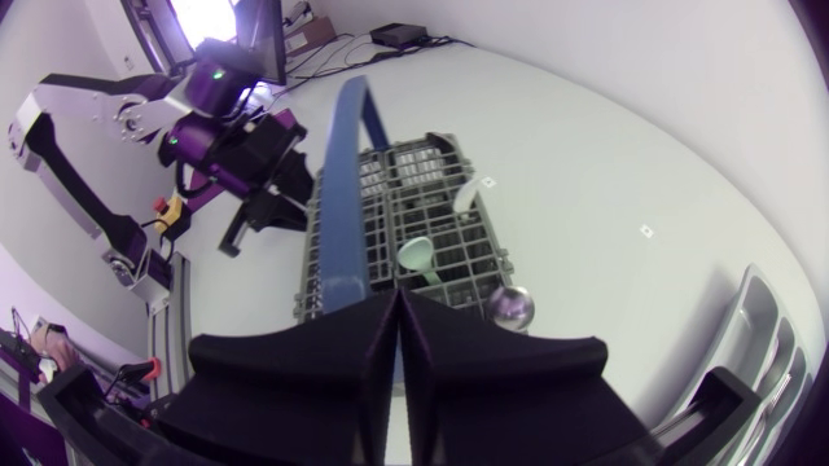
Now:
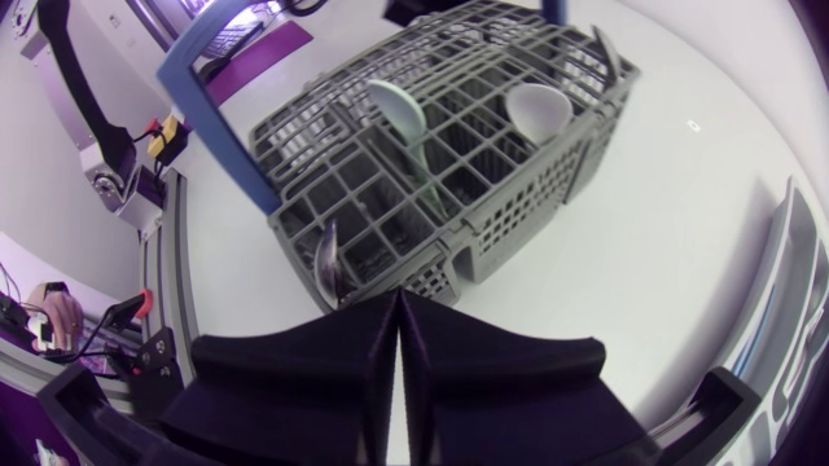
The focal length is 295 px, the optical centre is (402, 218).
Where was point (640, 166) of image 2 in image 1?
[577, 287]
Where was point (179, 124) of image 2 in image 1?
[183, 205]
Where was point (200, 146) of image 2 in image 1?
[202, 228]
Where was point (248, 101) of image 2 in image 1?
hidden
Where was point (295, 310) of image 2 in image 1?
hidden
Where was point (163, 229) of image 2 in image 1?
[170, 309]
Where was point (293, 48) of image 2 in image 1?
hidden
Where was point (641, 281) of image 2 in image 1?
hidden
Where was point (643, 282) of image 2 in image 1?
hidden
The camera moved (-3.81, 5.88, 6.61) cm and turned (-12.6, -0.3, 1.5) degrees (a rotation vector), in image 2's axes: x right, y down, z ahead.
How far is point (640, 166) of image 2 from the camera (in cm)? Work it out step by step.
Match in image 1: (577, 287)
Lens distortion: too large to triangulate
Depth ≈ 21.2 cm
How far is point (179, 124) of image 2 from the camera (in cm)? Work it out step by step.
Match in image 1: (183, 205)
Lens distortion: too large to triangulate
Depth ≈ 45.7 cm
